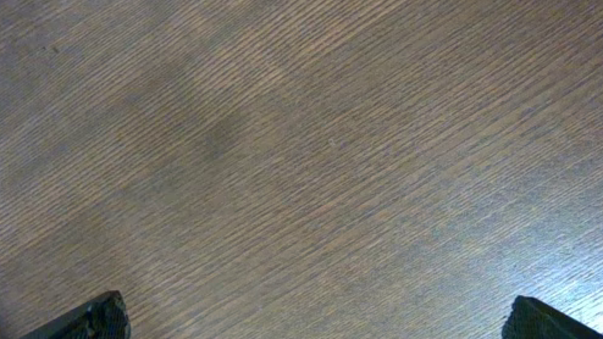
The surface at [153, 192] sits 9.2 inches from the camera.
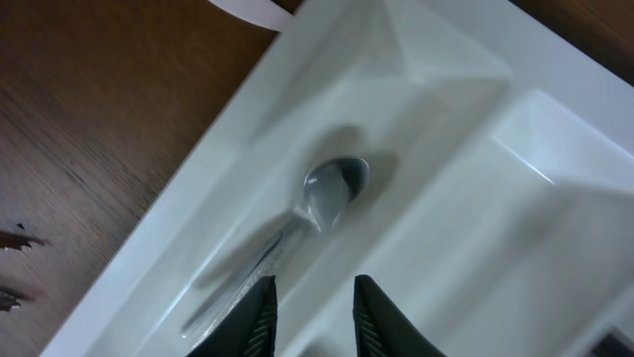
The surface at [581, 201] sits 6.1 inches from the camera.
